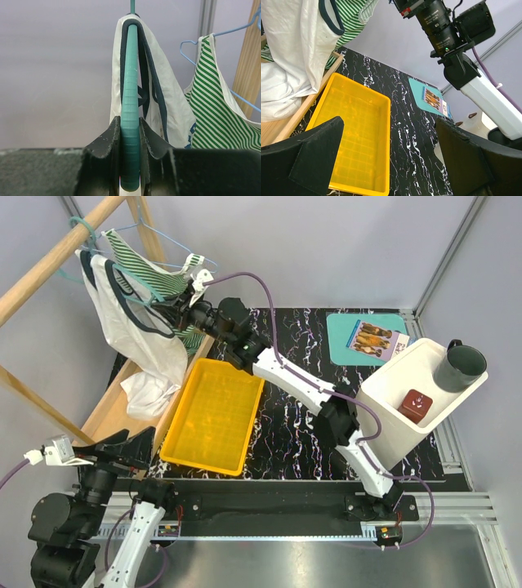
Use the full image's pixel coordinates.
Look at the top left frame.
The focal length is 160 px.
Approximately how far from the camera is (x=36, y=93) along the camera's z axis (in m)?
0.432

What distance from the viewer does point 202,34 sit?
51.9cm

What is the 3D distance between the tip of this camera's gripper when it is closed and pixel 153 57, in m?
0.108

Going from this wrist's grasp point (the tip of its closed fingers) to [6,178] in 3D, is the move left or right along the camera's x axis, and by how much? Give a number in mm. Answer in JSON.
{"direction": "left", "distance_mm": 22}

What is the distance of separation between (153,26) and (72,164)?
0.495 m

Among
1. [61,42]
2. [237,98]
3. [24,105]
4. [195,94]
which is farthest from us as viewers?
[24,105]

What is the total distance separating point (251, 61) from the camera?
0.259 meters

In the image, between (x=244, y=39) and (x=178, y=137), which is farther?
(x=244, y=39)

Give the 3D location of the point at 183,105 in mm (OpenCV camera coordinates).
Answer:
(76, 8, 235)

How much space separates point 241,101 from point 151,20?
319 millimetres

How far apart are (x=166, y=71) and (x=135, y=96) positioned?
0.109 m

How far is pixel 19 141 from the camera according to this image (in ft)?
1.537

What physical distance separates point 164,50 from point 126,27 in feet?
1.085

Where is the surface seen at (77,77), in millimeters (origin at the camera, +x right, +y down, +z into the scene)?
(-153, -63, 450)

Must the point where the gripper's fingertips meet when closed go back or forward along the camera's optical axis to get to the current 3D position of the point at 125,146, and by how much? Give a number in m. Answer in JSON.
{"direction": "back", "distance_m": 0.041}

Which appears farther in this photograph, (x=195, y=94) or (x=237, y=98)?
(x=195, y=94)

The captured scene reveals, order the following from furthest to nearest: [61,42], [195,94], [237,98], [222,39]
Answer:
[222,39] > [61,42] > [195,94] > [237,98]

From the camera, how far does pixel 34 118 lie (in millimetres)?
458

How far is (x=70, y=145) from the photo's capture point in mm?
536

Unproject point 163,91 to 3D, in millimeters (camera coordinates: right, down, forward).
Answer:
(43, -11, 220)

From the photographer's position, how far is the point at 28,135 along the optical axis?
47.1 cm

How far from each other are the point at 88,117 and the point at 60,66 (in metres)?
0.180

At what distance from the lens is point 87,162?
3.8 centimetres

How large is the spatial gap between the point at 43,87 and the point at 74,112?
11.3 cm

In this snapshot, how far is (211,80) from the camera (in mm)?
309

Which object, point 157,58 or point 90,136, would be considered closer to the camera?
point 157,58

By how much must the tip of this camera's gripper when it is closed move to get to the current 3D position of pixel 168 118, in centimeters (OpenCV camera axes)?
(5.3, 0.7, 7.1)
